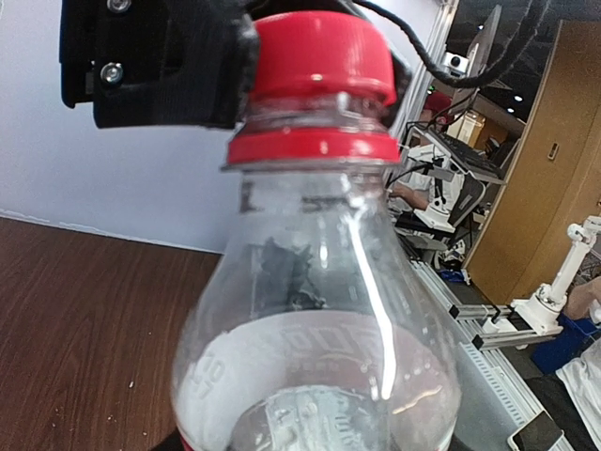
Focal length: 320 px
point [435, 192] camera depth:
125.3 cm
depth at point [478, 232]:
306.2 cm
point [158, 338] depth value:
43.3 cm
lens-to-point [208, 229] distance:
71.5 cm
distance camera to point [225, 307]:
6.2 cm
